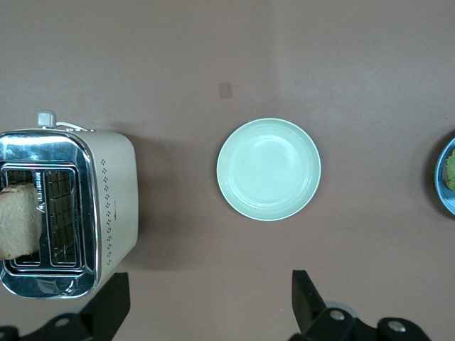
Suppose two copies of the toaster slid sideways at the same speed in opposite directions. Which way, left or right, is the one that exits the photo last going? right
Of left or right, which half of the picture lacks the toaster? right
